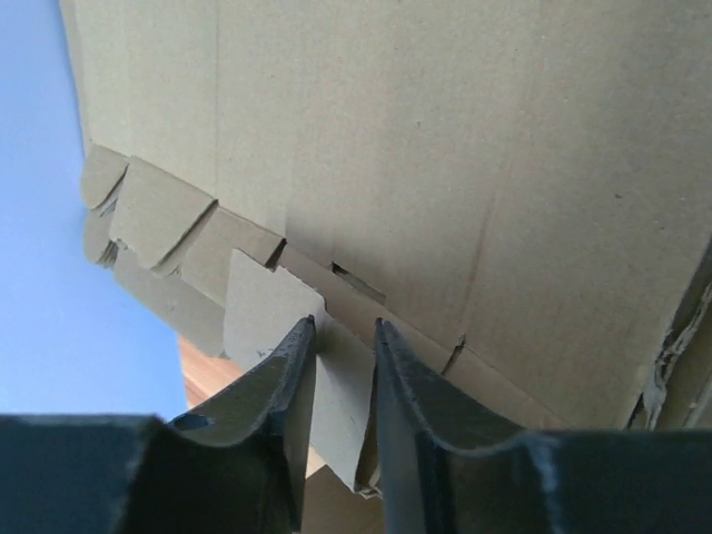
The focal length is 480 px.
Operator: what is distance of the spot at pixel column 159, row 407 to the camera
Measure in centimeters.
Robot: Roughly 47.9cm.
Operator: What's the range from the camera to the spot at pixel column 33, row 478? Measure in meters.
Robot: Roughly 0.031m.
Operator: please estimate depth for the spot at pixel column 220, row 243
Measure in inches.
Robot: Roughly 8.2in.
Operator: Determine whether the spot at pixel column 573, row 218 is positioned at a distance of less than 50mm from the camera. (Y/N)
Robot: N.
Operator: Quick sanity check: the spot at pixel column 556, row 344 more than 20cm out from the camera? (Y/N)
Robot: N.
